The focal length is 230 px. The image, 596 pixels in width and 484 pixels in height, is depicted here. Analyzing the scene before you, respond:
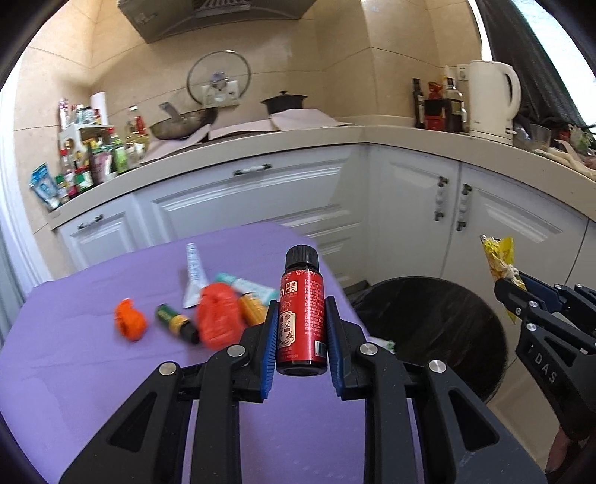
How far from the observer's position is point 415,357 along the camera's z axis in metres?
0.335

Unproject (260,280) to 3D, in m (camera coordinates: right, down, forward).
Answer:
(-0.052, 0.039, 0.289)

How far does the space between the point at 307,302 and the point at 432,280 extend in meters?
0.339

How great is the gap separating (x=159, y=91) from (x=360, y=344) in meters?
1.334

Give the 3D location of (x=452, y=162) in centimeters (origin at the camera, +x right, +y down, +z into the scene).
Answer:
(35.8, -21.0, 42.6)

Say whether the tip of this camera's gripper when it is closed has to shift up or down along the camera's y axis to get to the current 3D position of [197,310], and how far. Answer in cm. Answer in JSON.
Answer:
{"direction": "down", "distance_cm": 2.2}

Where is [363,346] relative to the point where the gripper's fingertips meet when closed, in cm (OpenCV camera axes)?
(2.3, 0.0, -5.4)

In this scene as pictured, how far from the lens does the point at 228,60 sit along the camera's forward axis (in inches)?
31.36

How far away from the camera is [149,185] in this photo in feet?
1.826

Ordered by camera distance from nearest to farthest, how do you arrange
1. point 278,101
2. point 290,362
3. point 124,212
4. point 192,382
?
point 192,382 < point 290,362 < point 124,212 < point 278,101

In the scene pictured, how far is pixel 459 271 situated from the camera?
0.497 meters

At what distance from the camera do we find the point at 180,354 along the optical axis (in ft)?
0.633

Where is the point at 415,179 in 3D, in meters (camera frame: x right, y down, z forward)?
(0.326, -0.203, 0.572)

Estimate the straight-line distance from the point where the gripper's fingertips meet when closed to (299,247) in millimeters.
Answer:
36

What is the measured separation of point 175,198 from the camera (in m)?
0.611

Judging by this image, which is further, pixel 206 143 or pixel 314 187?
pixel 314 187

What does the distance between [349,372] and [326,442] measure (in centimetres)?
10.6

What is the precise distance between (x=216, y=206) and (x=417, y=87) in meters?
0.923

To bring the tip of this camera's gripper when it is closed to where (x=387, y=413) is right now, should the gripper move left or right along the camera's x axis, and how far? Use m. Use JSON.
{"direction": "right", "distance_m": 0.023}

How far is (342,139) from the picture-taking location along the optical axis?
0.678 metres

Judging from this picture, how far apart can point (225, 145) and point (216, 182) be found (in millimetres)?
119

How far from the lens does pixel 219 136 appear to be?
2.016 ft

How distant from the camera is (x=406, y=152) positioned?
567mm

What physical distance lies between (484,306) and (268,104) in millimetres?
989

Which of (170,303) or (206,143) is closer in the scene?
(170,303)

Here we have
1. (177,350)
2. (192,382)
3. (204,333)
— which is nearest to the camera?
(192,382)

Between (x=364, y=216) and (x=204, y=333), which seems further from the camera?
(x=364, y=216)
